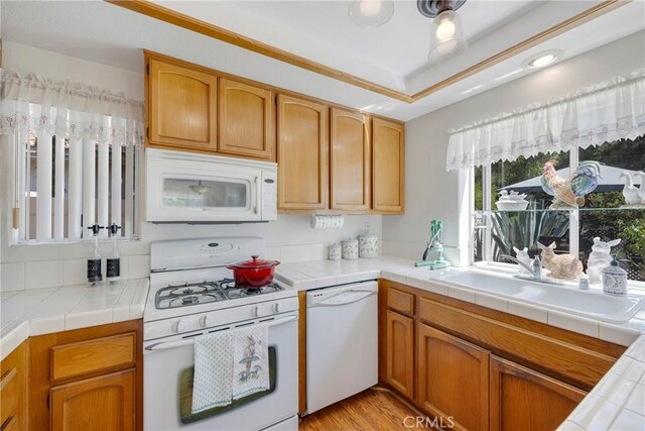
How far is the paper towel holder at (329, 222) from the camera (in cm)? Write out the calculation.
Edges: (310, 221), (344, 221)
Actual size: about 28.7 cm
Size in pixels = 344 - 310 = 34 px
Focal length: about 280 px
Depth = focal length * actual size / size in pixels = 280 * 28.7 / 34 = 236.4 cm
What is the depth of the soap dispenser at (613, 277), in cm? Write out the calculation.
Edges: (613, 255), (613, 295)
Actual size: about 19.4 cm
Size in pixels = 295 - 255 = 40 px
Depth = focal length * actual size / size in pixels = 280 * 19.4 / 40 = 135.8 cm
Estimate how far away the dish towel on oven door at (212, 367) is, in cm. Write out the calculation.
Edges: (214, 332), (212, 409)
Actual size: about 36.8 cm
Size in pixels = sqrt((214 - 212)^2 + (409 - 332)^2) = 77 px
Depth = focal length * actual size / size in pixels = 280 * 36.8 / 77 = 133.8 cm
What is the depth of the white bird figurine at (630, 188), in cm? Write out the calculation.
Edges: (633, 171), (633, 206)
Actual size: about 17.7 cm
Size in pixels = 206 - 171 = 35 px
Depth = focal length * actual size / size in pixels = 280 * 17.7 / 35 = 141.6 cm
